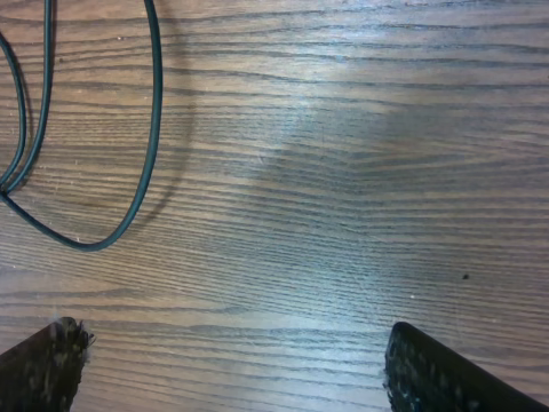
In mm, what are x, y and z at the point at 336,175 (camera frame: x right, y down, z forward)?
(28, -14, 175)

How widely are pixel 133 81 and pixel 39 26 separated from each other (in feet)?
0.205

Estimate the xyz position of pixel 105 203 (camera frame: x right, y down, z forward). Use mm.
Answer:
(-100, -2, 212)

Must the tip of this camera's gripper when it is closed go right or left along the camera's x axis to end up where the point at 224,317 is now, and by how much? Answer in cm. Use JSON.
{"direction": "left", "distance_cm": 2.1}

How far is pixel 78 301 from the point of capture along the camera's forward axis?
243 millimetres

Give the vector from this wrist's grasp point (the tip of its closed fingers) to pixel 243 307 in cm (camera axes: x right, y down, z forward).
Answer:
(-1.0, 2.3, 11.6)

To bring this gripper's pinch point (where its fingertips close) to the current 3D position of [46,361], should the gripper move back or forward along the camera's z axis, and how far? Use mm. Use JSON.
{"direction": "back", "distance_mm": 25}

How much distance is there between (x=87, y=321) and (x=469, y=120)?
0.255m

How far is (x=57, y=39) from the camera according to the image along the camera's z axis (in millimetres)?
186

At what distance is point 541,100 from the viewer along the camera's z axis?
148 mm

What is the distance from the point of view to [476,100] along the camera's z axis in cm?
15.3

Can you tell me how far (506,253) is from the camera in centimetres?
16.9

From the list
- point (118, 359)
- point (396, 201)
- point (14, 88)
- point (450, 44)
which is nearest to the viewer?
point (450, 44)

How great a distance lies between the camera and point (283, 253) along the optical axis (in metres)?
0.194

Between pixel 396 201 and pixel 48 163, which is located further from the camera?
pixel 48 163

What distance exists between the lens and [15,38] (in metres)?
0.192

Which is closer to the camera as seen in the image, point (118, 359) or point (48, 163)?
point (48, 163)

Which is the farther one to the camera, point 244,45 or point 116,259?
point 116,259

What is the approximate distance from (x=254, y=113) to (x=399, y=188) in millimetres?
74

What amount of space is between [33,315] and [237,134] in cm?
21.4

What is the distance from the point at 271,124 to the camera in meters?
0.174

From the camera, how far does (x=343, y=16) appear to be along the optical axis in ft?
0.504

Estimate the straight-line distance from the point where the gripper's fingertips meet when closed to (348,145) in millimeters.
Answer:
105

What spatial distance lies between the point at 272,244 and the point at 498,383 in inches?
5.21

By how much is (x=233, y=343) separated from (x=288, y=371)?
0.117 ft

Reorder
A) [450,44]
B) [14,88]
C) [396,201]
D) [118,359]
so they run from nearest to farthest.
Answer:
[450,44], [396,201], [14,88], [118,359]

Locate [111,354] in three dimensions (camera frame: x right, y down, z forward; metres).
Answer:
(-0.115, 0.105, 0.251)
